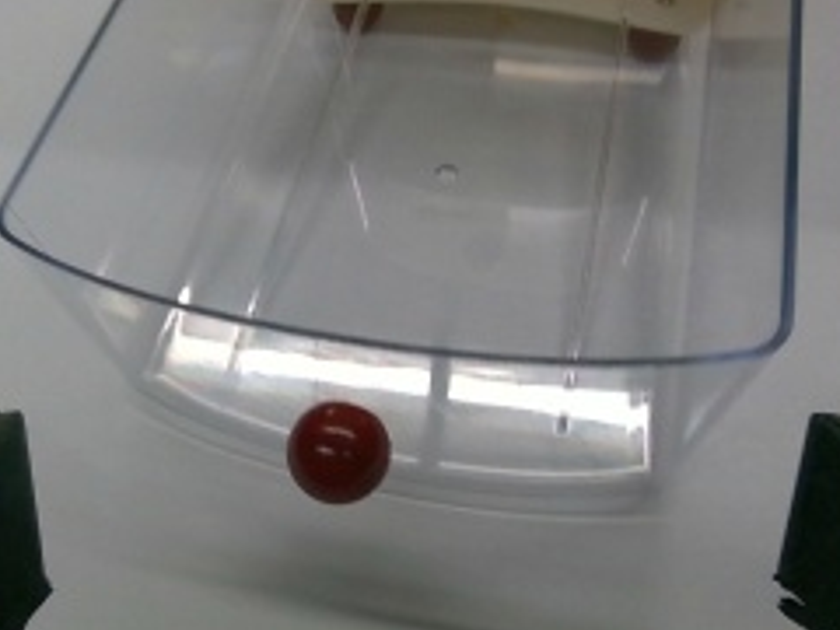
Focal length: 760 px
Give me the range from the camera to the red knob. I need it in m. Roughly is fine. Tell me briefly. The distance between the lens and the red knob is 0.12 m.
